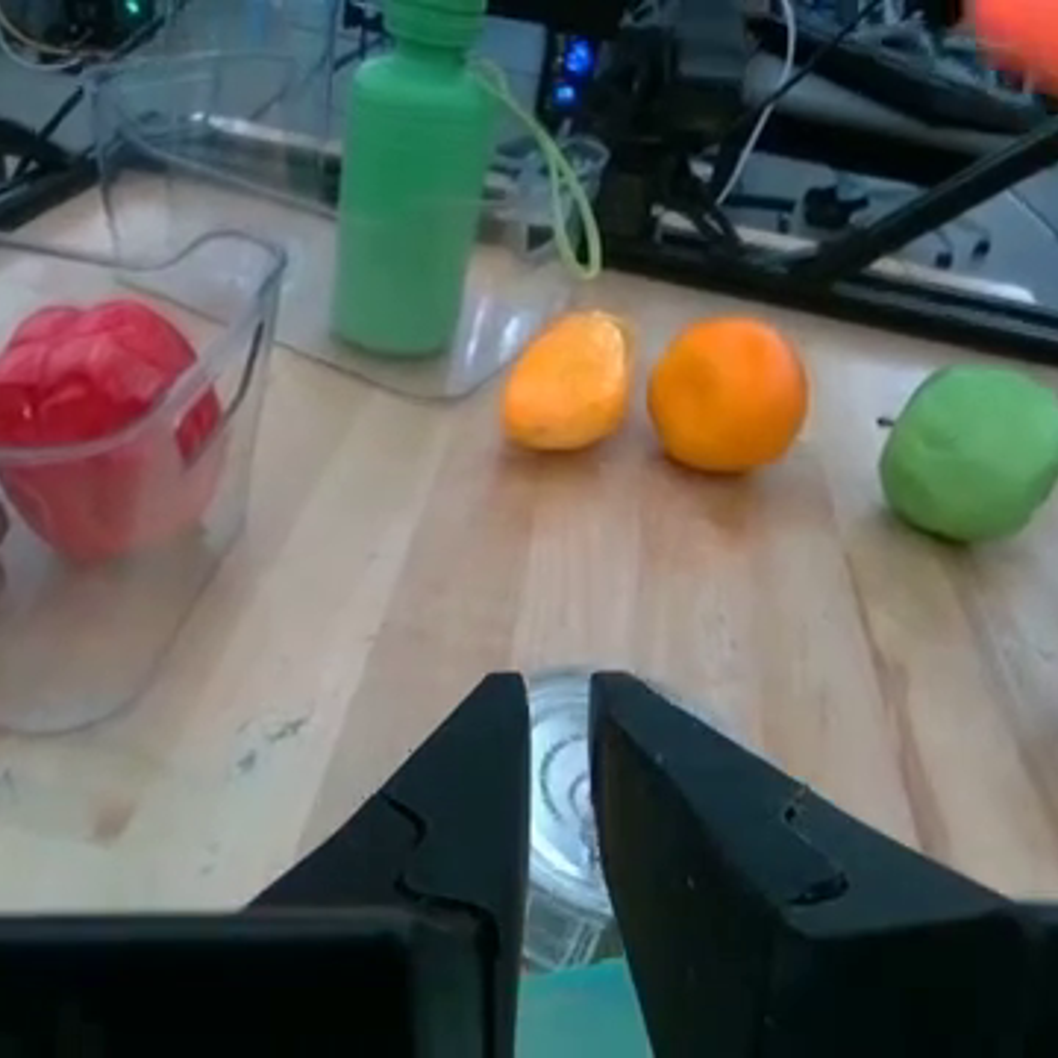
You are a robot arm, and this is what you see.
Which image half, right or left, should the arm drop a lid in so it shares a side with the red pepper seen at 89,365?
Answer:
left
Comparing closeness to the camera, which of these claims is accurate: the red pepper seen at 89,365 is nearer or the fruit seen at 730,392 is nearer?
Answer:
the red pepper is nearer
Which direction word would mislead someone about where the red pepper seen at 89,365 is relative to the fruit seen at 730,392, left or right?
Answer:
right
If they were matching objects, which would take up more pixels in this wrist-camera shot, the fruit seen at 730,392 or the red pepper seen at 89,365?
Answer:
the red pepper
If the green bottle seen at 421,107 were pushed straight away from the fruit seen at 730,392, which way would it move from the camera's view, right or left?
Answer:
left
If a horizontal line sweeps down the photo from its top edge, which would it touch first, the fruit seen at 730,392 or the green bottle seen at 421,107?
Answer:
the green bottle
